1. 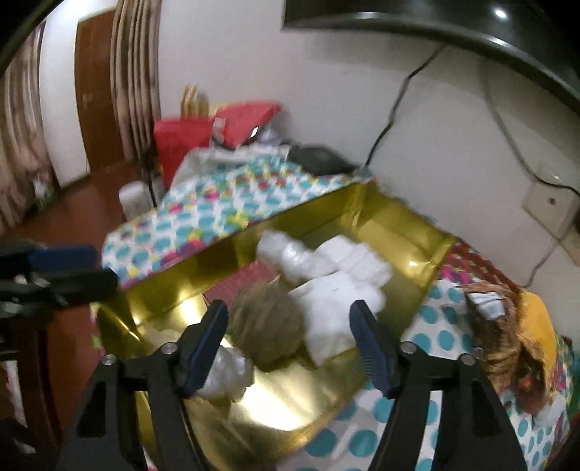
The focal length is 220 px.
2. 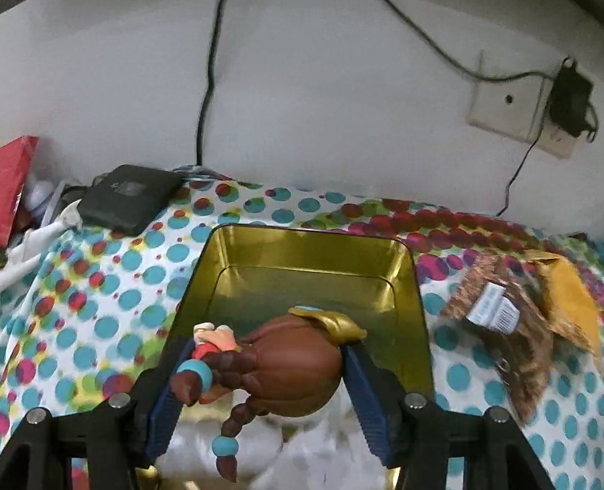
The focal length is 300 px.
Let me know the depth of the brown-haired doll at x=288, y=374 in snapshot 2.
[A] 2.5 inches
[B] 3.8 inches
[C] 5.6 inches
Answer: [B] 3.8 inches
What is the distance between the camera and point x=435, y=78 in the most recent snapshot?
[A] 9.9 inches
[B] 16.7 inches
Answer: [A] 9.9 inches
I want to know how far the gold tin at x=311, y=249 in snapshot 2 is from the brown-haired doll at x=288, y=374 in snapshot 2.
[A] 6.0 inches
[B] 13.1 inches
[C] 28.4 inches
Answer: [A] 6.0 inches
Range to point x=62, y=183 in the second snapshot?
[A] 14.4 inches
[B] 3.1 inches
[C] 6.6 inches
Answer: [A] 14.4 inches
